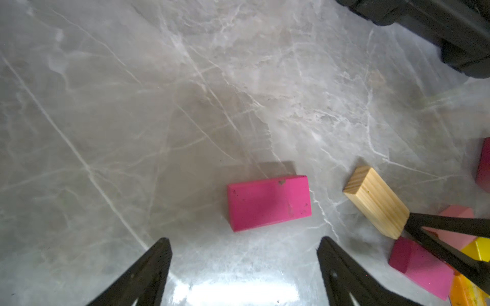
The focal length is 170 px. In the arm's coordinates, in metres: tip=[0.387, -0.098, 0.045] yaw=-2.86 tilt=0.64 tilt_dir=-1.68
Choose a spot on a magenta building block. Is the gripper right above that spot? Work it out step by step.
Magenta building block: pixel (269, 202)
Going straight down, the gripper lands at: (231, 229)
Error right in the image: about 0.024 m
Error up in the image: about 0.020 m
Image right, in the arm's axes = (cos(yaw), sin(yaw)) = (cos(-2.86), sin(-2.86)) = (-0.961, -0.278)
Image up, in the arm's axes = (-sin(yaw), cos(yaw)) = (0.278, -0.961)
Move = error right * image right + error up * image up = 0.024 * (-0.961, -0.278) + 0.020 * (0.278, -0.961) = (-0.018, -0.026) m
New position = tip + move = (0.387, -0.098) + (-0.018, -0.026) = (0.369, -0.124) m
Length of the move = sqrt((-0.018)^2 + (-0.026)^2) = 0.032 m
Lined up (within 0.02 m)? 0.032 >= 0.02, so no
